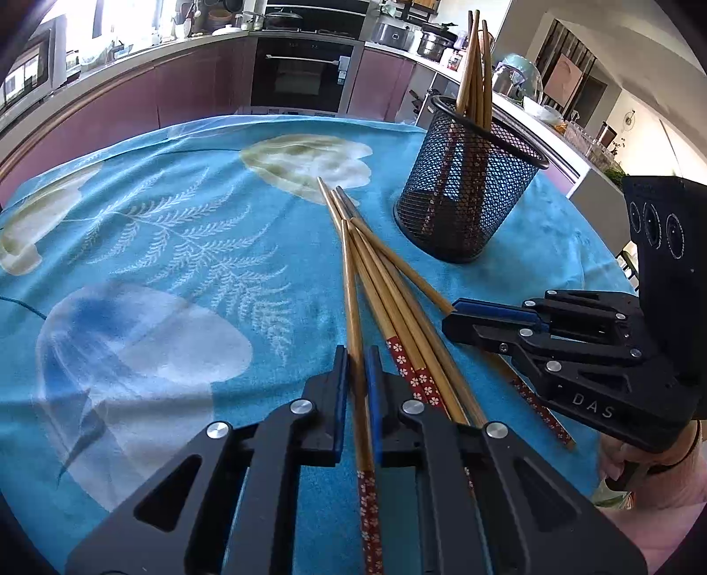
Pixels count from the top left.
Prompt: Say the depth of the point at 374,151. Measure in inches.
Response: 10.6 in.

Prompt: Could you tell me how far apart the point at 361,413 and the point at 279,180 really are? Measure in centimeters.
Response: About 17.9 cm, straight-line.

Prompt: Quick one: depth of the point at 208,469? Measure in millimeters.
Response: Roughly 50 mm.

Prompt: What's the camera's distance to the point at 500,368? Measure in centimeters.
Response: That's 14.5 cm.

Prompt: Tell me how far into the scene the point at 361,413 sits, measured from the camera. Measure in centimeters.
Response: Approximately 11.3 cm.

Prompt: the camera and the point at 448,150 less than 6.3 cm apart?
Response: no

